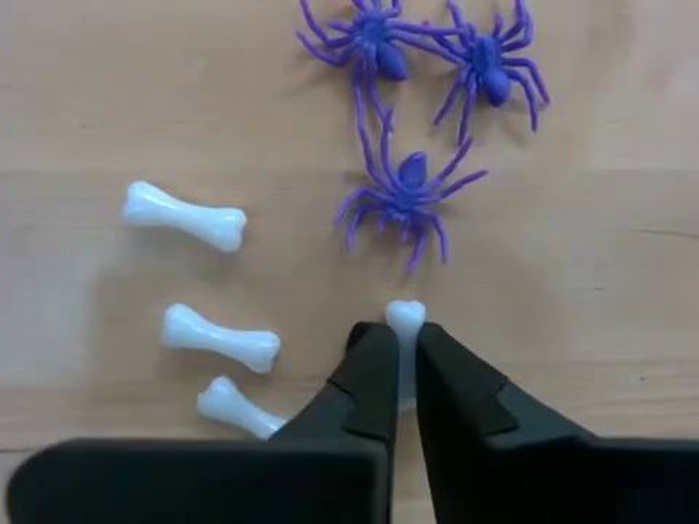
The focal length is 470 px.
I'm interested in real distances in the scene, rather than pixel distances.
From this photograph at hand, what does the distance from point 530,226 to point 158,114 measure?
82 mm

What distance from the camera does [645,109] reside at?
0.338 ft

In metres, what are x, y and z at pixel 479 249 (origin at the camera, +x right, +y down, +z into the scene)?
(0.029, -0.003, 0.104)

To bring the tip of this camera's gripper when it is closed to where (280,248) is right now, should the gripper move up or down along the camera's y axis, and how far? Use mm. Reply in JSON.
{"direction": "up", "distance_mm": 23}

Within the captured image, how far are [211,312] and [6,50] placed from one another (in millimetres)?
64

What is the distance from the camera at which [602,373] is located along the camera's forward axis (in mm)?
109

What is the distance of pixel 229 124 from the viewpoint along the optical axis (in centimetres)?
9.7

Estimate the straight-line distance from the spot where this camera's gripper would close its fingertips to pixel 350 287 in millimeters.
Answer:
21

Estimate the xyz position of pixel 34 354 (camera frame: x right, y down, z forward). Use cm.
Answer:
(-6.5, 1.9, 9.9)

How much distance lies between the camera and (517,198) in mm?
103

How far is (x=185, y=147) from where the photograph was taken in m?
0.097

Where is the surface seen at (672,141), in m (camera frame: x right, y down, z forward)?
(0.074, -0.027, 0.104)

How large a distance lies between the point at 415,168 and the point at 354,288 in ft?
0.095

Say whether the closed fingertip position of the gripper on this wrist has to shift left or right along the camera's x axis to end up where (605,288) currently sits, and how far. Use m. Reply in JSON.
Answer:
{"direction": "right", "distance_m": 0.046}

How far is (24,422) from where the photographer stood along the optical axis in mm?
100

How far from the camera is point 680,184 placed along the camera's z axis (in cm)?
10.6

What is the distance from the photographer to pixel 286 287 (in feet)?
0.333

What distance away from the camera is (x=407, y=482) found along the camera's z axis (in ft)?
0.355

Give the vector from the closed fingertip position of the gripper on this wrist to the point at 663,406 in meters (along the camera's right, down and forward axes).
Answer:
(0.063, 0.015, 0.002)

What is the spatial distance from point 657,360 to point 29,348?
14.1 cm

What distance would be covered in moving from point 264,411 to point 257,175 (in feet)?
0.167

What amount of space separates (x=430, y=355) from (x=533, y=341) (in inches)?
1.46
